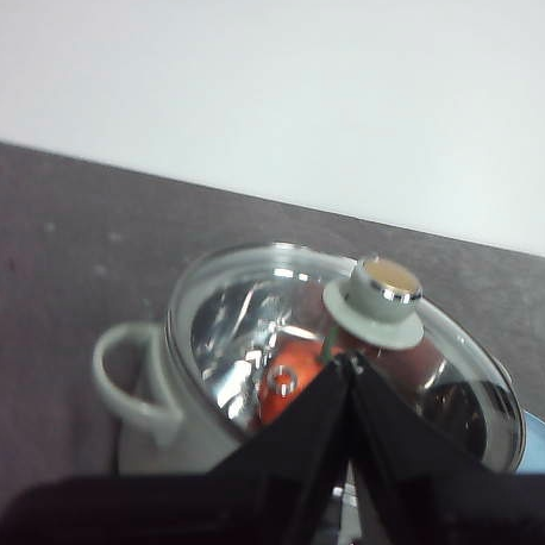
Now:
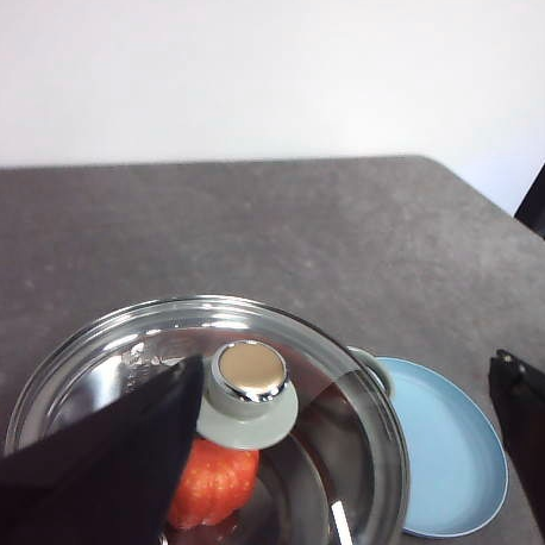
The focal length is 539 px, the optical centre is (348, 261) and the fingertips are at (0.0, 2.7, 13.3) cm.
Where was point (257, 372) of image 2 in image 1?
[394, 279]
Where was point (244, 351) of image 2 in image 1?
[384, 266]
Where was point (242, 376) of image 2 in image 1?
[381, 277]
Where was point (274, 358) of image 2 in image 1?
[409, 277]
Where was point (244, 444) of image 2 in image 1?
[374, 338]
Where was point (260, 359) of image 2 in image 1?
[397, 273]
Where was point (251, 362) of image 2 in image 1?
[390, 272]
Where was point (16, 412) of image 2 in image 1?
[177, 288]
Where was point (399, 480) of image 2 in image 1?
[514, 442]
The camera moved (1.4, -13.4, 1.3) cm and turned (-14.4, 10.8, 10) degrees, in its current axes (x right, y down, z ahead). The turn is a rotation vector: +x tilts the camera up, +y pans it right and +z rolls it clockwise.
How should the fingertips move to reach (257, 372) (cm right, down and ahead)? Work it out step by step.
Same point in image 1: (394, 279)
Lens distortion: small
Corrected for the turn = (394, 279) rotated by (14.4, -10.8, -10) degrees = (282, 142)
Parallax in y = 142 - 372 = -230 px
Pixels from centre = 142 - 261 = -119 px
Depth = (focal length * move down - pixels from centre * move ahead) / parallax = (539 * (-13.4) - (-119) * 1.3) / (-230) = (-7222.6 - (-154.7)) / (-230) = -7067.9 / (-230) = 30.7 cm
Right of the camera = (x - centre x) * depth / focal length = (257 - 348) * 30.7 / 539 = -5.2 cm
Down from the camera = (y - centre y) * depth / focal length = (372 - 261) * 30.7 / 539 = 6.3 cm
Offset = (right, down, depth) - fingertips = (-5.2, 6.3, 30.7) - (0.0, 2.7, 13.3) = (-5.2, 3.6, 17.4) cm
Would the fingertips close on that exact spot? no
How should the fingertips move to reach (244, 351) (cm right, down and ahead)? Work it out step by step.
Same point in image 1: (384, 266)
Lens distortion: small
Corrected for the turn = (384, 266) rotated by (14.4, -10.8, -10) degrees = (270, 130)
Parallax in y = 130 - 351 = -221 px
Pixels from centre = 130 - 261 = -131 px
Depth = (focal length * move down - pixels from centre * move ahead) / parallax = (539 * (-13.4) - (-131) * 1.3) / (-221) = (-7222.6 - (-170.3)) / (-221) = -7052.3 / (-221) = 31.9 cm
Right of the camera = (x - centre x) * depth / focal length = (244 - 348) * 31.9 / 539 = -6.2 cm
Down from the camera = (y - centre y) * depth / focal length = (351 - 261) * 31.9 / 539 = 5.3 cm
Offset = (right, down, depth) - fingertips = (-6.2, 5.3, 31.9) - (0.0, 2.7, 13.3) = (-6.2, 2.6, 18.6) cm
Would the fingertips close on that exact spot? no
